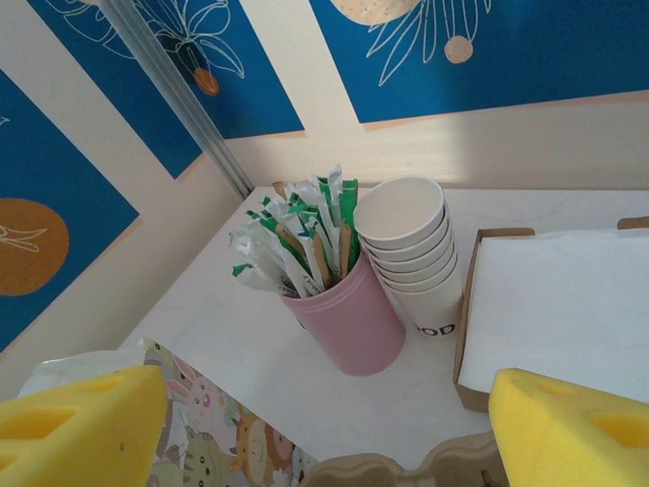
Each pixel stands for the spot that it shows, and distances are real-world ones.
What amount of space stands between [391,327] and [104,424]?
41.7 cm

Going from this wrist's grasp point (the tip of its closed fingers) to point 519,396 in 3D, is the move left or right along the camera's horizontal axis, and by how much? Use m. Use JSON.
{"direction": "right", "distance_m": 0.039}

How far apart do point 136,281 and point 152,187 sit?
0.650 feet

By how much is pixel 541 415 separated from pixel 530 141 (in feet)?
1.847

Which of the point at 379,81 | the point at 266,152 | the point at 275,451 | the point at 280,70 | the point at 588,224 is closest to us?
the point at 275,451

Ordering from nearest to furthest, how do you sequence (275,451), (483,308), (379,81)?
(275,451) → (483,308) → (379,81)

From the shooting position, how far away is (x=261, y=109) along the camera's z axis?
772mm

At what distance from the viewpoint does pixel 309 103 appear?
2.295 ft

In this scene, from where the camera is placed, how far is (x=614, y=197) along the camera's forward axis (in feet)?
1.673

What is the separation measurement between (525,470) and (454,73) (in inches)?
21.44

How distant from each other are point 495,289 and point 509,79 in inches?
10.65

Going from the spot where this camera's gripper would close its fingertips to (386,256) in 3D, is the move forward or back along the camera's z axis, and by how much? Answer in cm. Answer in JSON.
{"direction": "forward", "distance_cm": 27.5}

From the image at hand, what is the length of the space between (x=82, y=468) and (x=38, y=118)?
30.67 inches

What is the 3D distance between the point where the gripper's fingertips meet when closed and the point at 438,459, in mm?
279

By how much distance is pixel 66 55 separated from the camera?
2.248ft

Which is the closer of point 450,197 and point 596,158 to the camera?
point 596,158

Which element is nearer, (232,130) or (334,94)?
(334,94)

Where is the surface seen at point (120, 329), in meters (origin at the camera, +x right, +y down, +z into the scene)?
(-0.407, 0.173, 0.797)

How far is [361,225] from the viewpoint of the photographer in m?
0.379

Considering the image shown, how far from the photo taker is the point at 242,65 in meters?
0.708

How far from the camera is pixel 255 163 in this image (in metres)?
0.920

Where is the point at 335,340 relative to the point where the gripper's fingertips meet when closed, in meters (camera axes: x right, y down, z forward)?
(0.013, 0.073, 0.346)

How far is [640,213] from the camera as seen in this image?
47.7 cm

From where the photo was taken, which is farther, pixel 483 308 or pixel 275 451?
pixel 483 308

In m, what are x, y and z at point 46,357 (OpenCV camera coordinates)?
(-0.486, 0.201, 0.694)

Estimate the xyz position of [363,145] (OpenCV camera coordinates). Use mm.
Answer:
(73, -174, 710)

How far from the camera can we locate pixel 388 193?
399 millimetres
